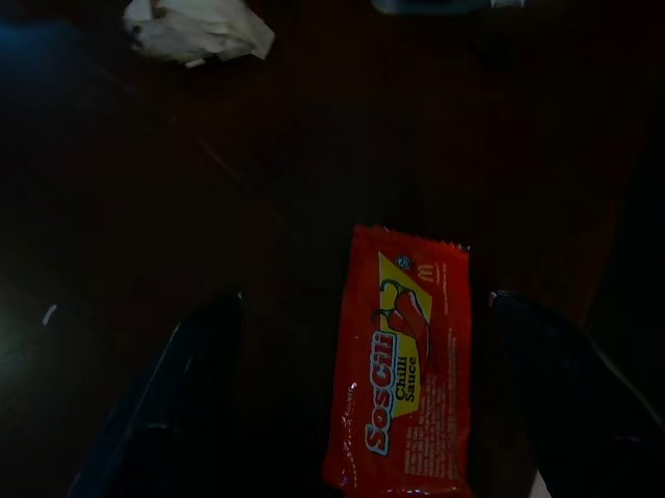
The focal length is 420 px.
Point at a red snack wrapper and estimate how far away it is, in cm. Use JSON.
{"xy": [400, 420], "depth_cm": 12.0}
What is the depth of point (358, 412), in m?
0.120
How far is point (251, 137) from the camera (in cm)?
17.4
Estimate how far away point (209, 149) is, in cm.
17.1
